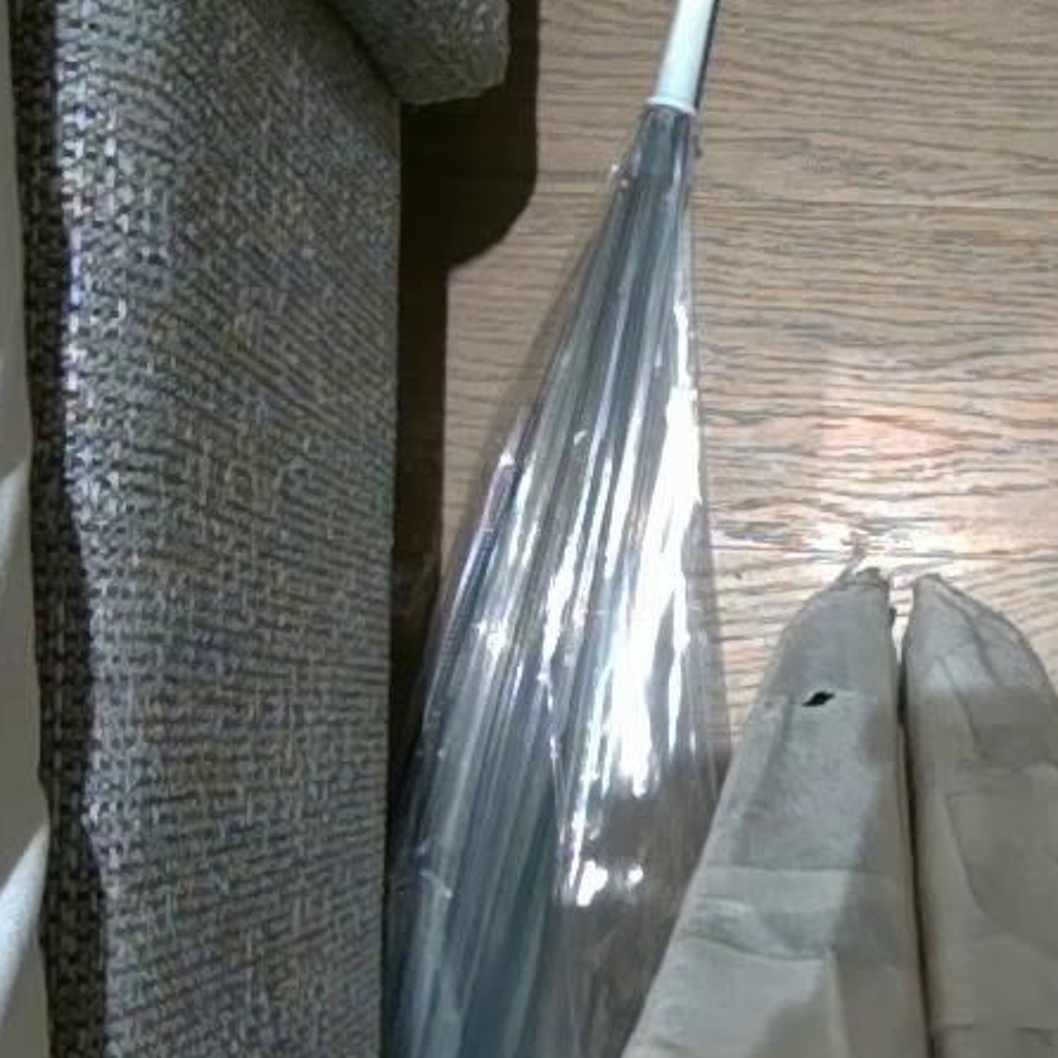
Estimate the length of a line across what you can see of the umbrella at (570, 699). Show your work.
Physical size ≈ 10.3 cm
Edges: (427, 673), (709, 726)
Apparent size = √((709 - 427)² + (726 - 673)²) = 287 px
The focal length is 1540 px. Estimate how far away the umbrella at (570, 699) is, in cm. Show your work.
Depth = focal length × physical size / apparent size = 1540 × 10.3 / 287 = 55.3 cm
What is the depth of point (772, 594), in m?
0.591
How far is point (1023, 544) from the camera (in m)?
0.585
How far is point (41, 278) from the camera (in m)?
0.266
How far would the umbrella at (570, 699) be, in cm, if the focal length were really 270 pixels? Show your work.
Depth = focal length × physical size / apparent size = 270 × 10.3 / 287 = 9.7 cm
